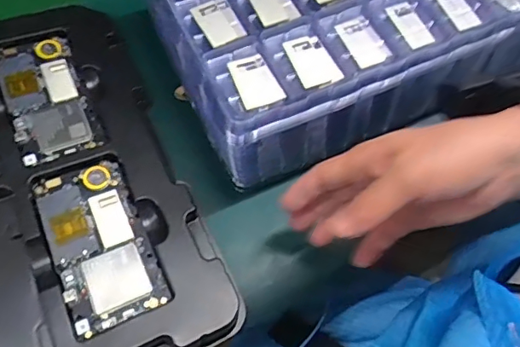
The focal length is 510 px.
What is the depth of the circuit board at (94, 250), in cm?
38.0
